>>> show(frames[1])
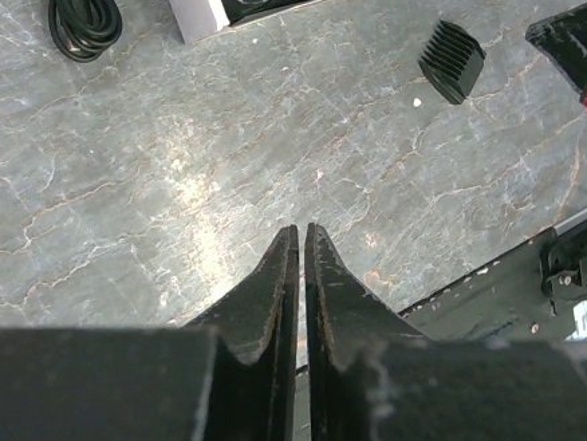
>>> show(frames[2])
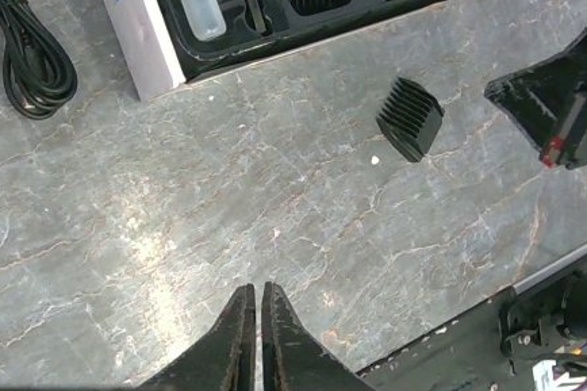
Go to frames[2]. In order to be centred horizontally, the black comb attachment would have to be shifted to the left.
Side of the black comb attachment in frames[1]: right.
